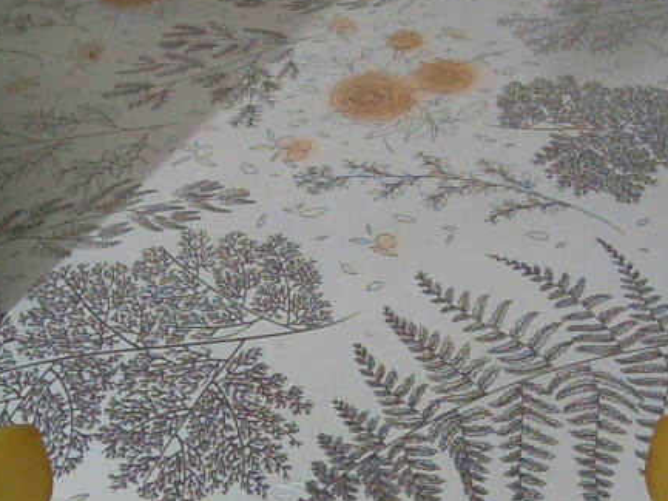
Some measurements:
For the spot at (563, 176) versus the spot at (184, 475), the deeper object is the spot at (563, 176).
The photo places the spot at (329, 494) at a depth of 17.2cm.
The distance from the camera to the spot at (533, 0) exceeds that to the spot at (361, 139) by 8.2cm.
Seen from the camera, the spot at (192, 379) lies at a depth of 19.6cm.
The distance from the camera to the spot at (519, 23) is 33.7cm.
